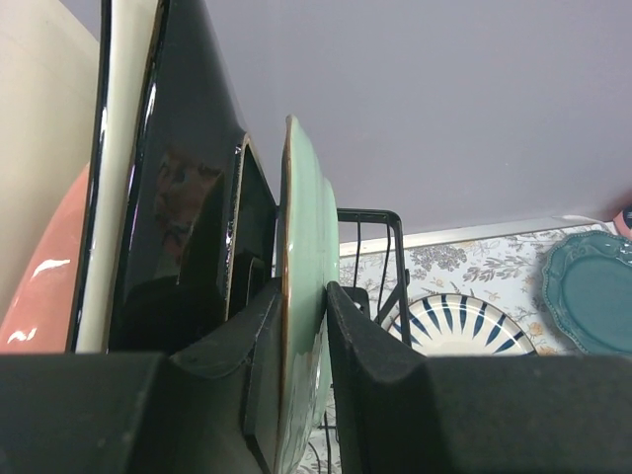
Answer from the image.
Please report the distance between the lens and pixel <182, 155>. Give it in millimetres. 132
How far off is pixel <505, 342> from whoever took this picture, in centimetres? 49.3
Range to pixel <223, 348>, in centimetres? 8.2
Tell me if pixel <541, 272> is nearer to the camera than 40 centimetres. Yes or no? no
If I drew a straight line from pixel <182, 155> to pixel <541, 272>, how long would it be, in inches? 22.3
